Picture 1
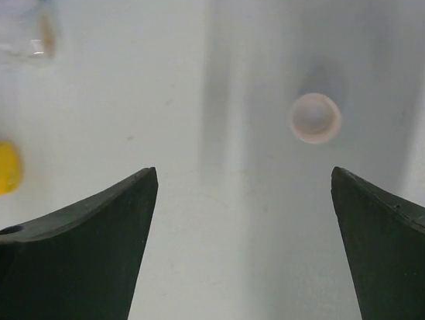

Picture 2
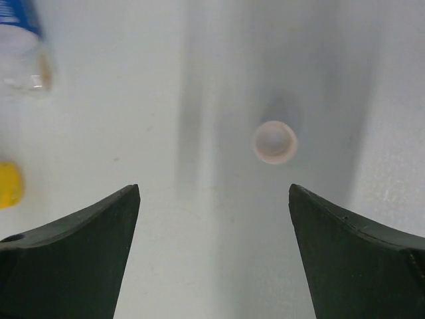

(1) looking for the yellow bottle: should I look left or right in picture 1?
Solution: left
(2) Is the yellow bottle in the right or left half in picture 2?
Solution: left
